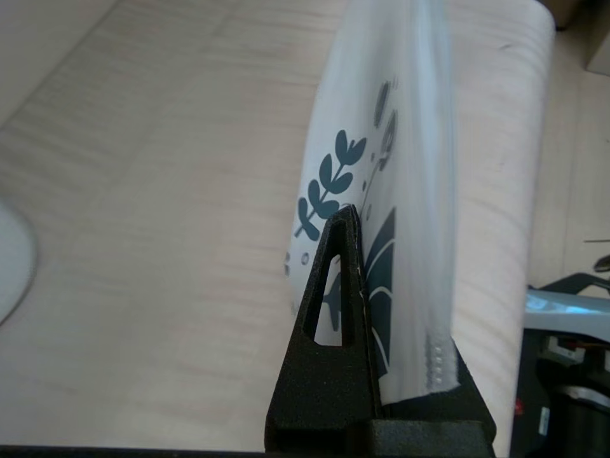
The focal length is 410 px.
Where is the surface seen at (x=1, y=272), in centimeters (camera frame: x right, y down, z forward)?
(-15.7, 2.3, 21.8)

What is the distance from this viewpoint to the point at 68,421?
0.198 meters

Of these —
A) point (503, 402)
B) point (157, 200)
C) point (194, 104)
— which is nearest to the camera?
point (503, 402)

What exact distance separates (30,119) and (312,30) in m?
0.220

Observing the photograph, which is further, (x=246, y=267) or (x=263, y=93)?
(x=263, y=93)

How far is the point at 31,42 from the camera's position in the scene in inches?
12.19

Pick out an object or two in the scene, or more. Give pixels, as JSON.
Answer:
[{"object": "bag", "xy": [398, 191]}]

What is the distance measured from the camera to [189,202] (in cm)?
25.6

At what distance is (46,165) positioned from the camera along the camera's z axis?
0.279 meters

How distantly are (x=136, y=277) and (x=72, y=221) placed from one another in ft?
0.200

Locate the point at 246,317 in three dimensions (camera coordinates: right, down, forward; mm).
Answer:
(-31, 46, 218)

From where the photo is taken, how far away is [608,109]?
4.241ft

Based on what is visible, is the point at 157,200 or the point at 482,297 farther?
the point at 157,200

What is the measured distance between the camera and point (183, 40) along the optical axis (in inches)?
13.16

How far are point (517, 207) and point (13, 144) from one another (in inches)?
13.24

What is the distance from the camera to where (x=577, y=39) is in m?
1.452

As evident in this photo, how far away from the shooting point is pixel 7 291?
0.727ft

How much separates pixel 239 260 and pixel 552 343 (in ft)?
2.521
